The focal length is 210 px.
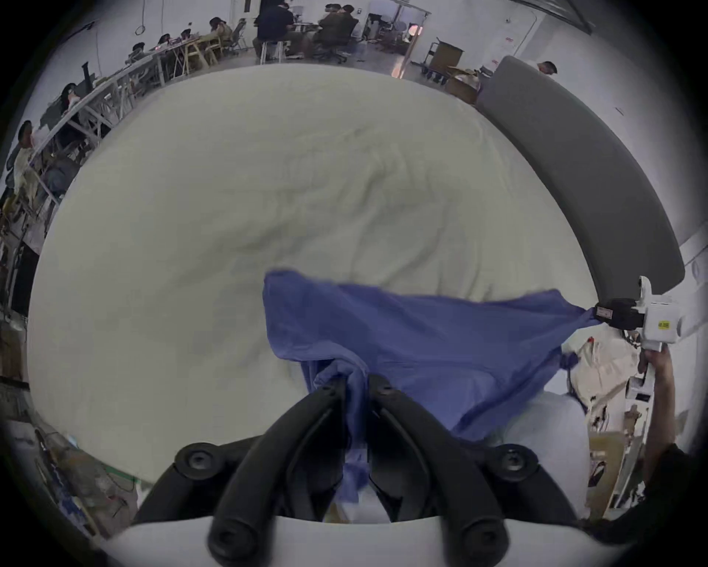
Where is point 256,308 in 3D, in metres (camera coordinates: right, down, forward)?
(-0.113, 0.028, 0.226)

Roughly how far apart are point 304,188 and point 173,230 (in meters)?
0.216

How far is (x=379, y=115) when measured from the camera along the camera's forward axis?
46.8 centimetres

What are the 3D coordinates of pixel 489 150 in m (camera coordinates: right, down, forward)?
(0.510, -0.505, 0.577)

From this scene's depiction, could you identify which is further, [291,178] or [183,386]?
[291,178]

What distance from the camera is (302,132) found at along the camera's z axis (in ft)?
1.196

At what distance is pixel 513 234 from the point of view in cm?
39.7

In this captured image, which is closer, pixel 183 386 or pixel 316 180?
pixel 183 386

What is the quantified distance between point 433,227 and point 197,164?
1.496ft

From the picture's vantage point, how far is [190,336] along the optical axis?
19.5 cm

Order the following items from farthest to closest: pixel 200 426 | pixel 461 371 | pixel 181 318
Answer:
pixel 461 371
pixel 181 318
pixel 200 426

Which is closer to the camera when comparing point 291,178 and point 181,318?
point 181,318

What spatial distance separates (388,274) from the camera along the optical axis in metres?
0.278

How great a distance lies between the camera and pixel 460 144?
0.509 meters

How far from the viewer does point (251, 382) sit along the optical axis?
197 millimetres

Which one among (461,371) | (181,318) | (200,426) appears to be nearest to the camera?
(200,426)

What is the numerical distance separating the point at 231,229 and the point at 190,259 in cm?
7.2

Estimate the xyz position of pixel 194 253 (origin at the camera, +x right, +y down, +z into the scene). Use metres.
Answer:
(-0.216, -0.041, 0.230)

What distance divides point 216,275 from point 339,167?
0.269 m

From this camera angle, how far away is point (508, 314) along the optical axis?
0.980 feet

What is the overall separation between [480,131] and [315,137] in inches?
31.47

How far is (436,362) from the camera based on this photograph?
24.7 cm

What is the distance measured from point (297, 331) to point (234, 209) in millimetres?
205
